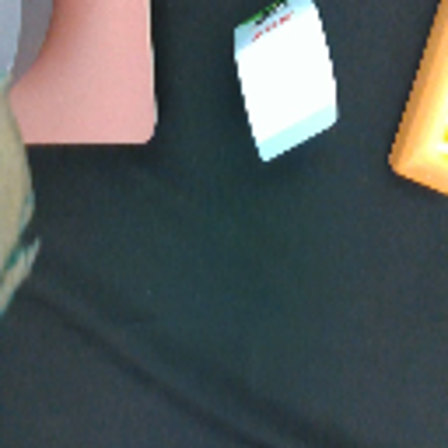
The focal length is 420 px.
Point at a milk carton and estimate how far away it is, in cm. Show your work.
Location: (285, 82)
Endpoints: (241, 88), (330, 68)
Apparent size = √((330 − 241)² + (88 − 68)²) = 91 px
True size ≈ 5.1 cm
Depth = focal length × true size / apparent size = 420 × 5.1 / 91 = 23.5 cm
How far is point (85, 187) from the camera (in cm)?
32.2
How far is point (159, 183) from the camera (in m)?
0.323
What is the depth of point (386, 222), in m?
0.337
